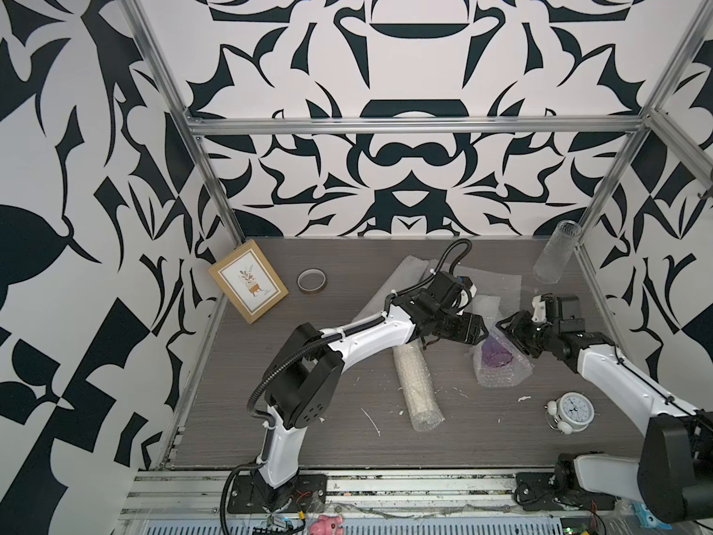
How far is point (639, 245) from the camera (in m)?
0.974
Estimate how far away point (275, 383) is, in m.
0.519
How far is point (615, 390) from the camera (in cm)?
53.7
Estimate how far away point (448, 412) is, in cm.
85.9
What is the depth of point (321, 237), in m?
1.256
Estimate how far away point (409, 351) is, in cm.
90.3
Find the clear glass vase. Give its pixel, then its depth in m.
(550, 263), 1.090 m
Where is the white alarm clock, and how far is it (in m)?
(572, 412), 0.826 m
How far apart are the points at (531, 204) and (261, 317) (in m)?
0.910
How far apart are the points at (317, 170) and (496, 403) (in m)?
0.815
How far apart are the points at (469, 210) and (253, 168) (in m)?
0.682
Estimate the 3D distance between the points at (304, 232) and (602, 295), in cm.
100.8
